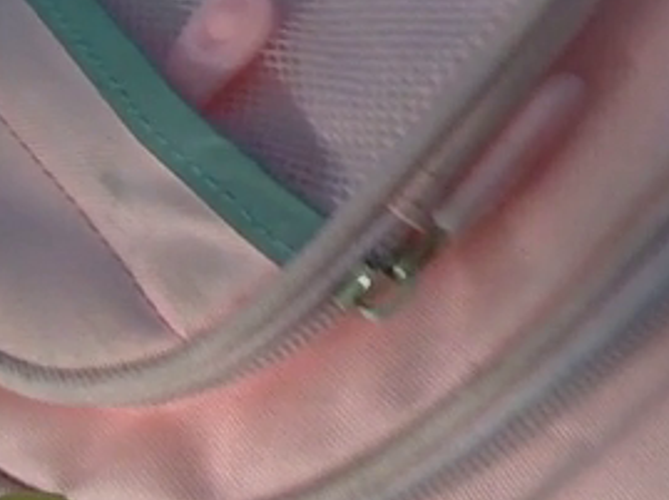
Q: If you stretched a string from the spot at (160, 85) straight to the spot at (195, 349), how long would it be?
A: 4.5 cm
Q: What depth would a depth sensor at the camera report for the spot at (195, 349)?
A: 14.8 cm
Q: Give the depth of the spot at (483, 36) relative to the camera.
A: 13.9 cm
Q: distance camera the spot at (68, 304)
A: 15.8 cm
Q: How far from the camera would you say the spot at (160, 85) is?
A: 16.2 cm
